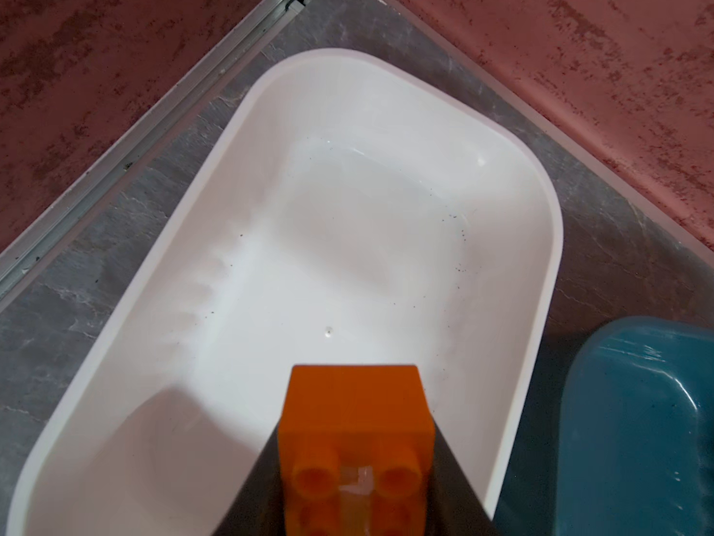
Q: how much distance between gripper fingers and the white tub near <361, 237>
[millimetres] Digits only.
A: 126
